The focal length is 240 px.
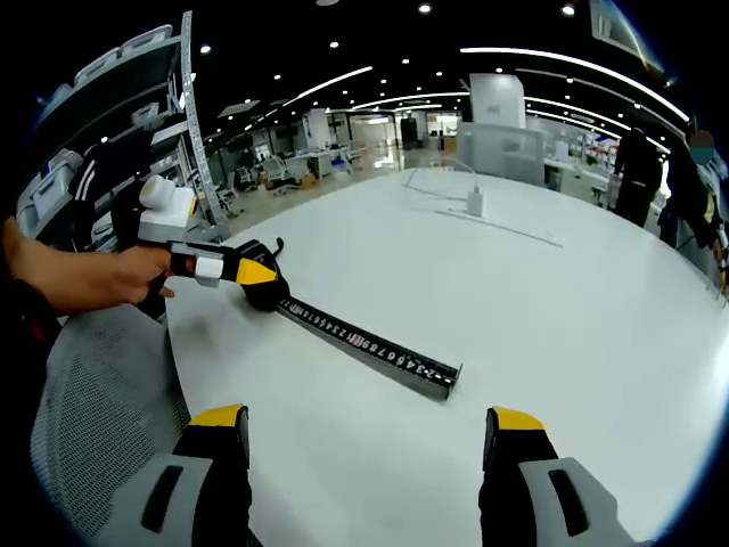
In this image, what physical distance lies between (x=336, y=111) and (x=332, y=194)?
537.0 centimetres

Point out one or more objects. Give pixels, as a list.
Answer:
- grey mesh chair (97, 433)

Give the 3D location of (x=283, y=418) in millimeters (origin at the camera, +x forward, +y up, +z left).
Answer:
(179, -112, 74)

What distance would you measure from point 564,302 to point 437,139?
5603 millimetres

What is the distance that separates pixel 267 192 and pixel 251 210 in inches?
34.76

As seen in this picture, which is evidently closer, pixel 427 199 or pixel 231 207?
pixel 427 199

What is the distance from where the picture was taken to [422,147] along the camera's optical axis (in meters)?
4.659

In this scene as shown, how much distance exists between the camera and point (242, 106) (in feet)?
10.762

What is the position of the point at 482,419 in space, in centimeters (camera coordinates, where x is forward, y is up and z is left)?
(15.8, -10.5, -9.1)

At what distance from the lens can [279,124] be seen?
14.360 feet

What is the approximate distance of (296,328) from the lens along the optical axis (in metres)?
0.270

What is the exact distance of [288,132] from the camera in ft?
14.970

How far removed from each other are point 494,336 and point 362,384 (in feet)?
0.469

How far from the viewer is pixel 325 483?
13.2 centimetres

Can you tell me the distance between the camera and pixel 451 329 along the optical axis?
0.241m

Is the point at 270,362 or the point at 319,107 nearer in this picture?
the point at 270,362

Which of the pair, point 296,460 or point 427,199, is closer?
point 296,460

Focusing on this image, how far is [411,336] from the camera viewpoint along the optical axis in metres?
0.242
